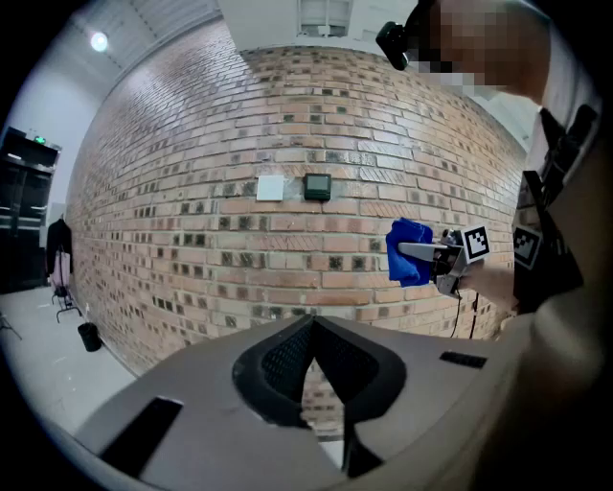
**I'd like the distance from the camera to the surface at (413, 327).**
Approximately 46.9cm.

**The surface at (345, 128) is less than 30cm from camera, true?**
no

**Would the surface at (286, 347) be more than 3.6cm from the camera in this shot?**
yes

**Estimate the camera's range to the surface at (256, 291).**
The camera is 47.0cm from the surface at (256, 291).

